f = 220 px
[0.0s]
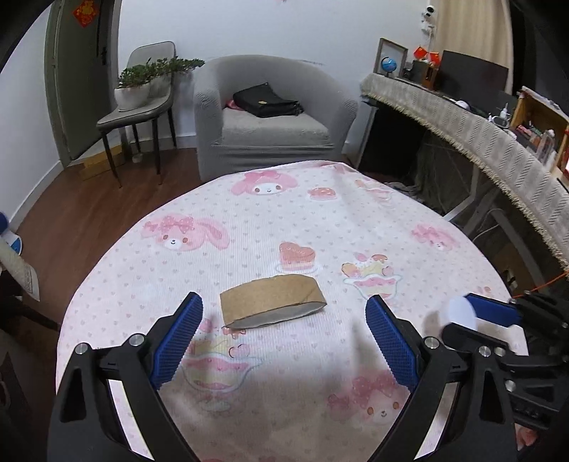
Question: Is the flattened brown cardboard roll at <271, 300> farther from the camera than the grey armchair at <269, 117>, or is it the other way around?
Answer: the grey armchair

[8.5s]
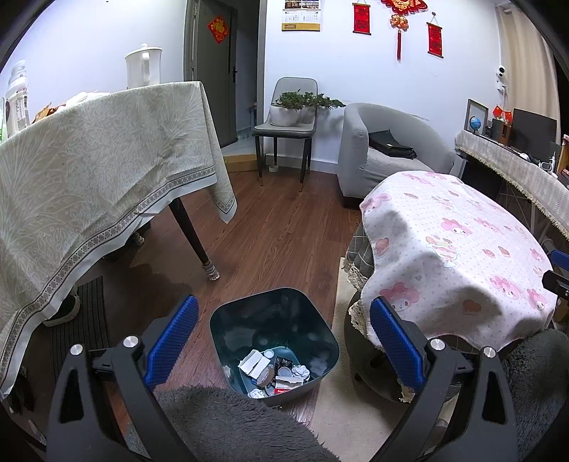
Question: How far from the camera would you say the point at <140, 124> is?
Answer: 317 mm

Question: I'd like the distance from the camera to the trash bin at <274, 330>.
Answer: 586 mm

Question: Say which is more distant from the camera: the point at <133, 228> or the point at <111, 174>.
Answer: the point at <133, 228>

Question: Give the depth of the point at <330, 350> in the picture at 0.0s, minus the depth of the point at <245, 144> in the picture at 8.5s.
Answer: -2548 mm

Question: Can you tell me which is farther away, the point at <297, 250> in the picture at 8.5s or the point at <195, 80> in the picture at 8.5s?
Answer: the point at <195, 80> in the picture at 8.5s

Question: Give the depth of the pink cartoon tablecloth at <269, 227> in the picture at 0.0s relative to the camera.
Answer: 195 mm

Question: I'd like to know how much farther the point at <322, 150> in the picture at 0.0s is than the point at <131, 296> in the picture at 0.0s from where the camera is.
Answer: 816 mm

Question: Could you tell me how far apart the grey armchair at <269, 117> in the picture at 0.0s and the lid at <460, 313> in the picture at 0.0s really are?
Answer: 1026 mm

